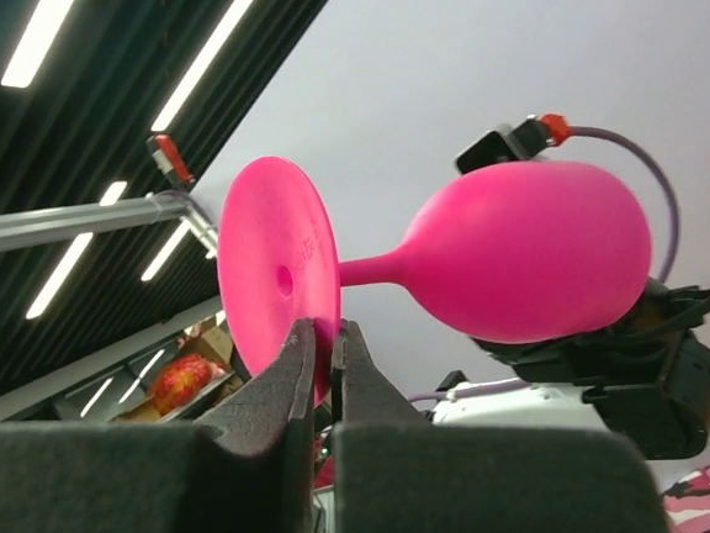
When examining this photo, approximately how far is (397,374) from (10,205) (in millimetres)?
2222

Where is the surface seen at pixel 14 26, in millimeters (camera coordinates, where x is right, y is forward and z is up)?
(-1132, 1732, 796)

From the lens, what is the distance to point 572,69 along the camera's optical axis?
0.694m

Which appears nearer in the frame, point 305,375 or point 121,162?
point 305,375

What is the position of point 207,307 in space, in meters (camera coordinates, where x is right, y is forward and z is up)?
(-1.520, 5.473, -0.425)

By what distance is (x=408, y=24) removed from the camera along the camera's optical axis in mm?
748

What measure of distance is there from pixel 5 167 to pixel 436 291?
251.6 centimetres

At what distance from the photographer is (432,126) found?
0.769 m

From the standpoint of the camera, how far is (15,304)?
10.383 feet

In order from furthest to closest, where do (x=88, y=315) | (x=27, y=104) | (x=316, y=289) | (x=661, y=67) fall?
(x=88, y=315)
(x=27, y=104)
(x=661, y=67)
(x=316, y=289)

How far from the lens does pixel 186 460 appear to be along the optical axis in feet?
0.117

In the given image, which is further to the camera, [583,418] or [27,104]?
[27,104]

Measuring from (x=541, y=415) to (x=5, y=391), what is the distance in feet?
14.563

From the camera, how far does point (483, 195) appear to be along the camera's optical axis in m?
0.181

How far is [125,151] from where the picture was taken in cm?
265.9

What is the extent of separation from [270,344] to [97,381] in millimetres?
4878

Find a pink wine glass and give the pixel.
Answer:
[533,265]

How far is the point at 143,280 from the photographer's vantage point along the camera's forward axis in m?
4.289
